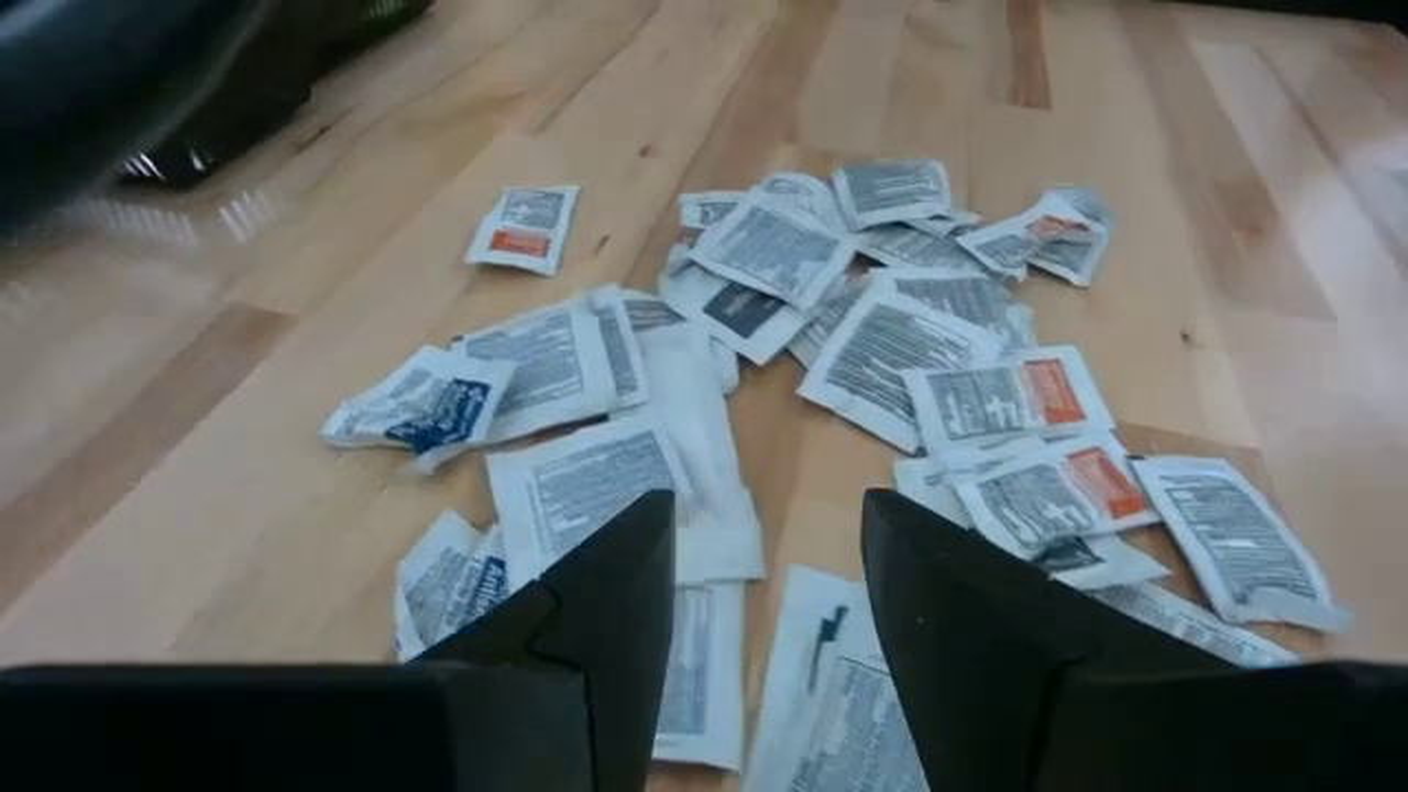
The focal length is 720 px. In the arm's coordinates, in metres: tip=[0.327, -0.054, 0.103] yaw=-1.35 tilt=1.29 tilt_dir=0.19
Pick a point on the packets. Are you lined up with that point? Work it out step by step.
Packets: pixel (883, 350)
Spot straight below the gripper: (727, 739)
Error right in the image ≈ 0.050 m
Error up in the image ≈ 0.116 m
Image right, in the arm's axes = (cos(yaw), sin(yaw)) = (cos(-1.35), sin(-1.35)) = (0.219, -0.976)
Image up, in the arm's axes = (-sin(yaw), cos(yaw)) = (0.976, 0.219)
Move = error right × image right + error up × image up = 0.050 × (0.219, -0.976) + 0.116 × (0.976, 0.219) = (0.124, -0.023) m
New position = tip + move = (0.327, -0.054) + (0.124, -0.023) = (0.451, -0.077) m
Distance to move = √(0.124² + (-0.023)²) = 0.126 m
Lined up (within 0.02 m)? 0.126 ≥ 0.02, so no
